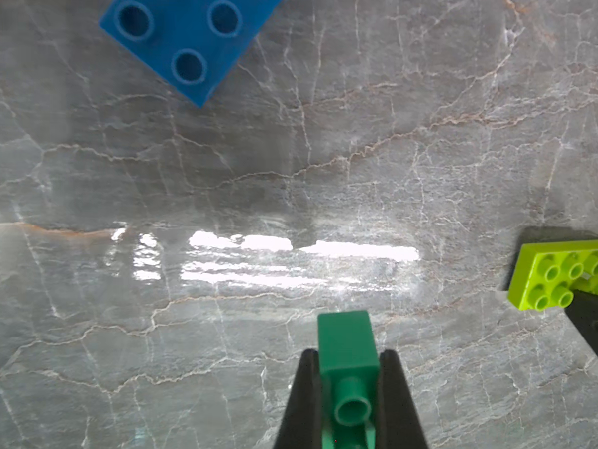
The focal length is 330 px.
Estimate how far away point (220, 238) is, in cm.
13.2
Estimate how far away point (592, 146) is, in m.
0.168
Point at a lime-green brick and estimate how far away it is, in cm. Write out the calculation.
Location: (556, 267)
Edge pixels: (564, 241), (568, 305)
Apparent size = √((568 - 564)² + (305 - 241)²) = 64 px
True size ≈ 3.2 cm
Depth = focal length × true size / apparent size = 330 × 3.2 / 64 = 16.5 cm
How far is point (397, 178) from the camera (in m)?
0.145
